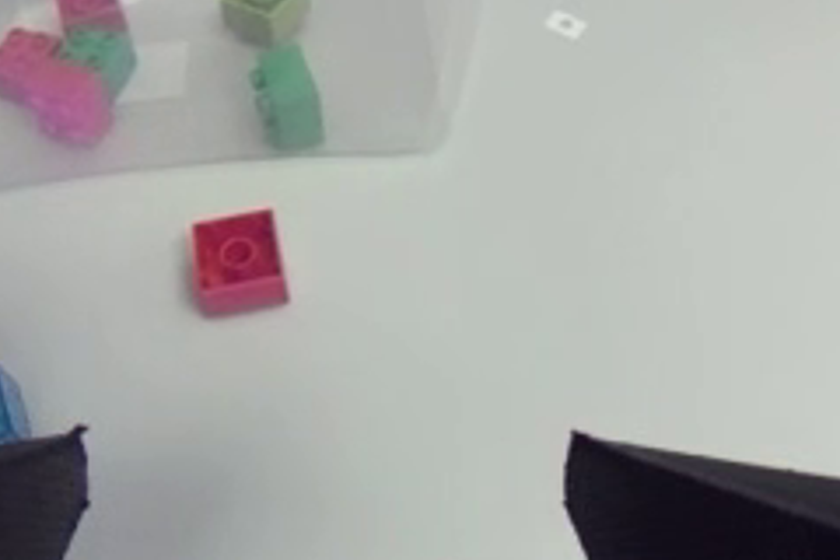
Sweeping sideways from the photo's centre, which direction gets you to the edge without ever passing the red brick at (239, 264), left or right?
Right
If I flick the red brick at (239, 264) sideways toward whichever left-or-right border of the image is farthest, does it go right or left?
Right
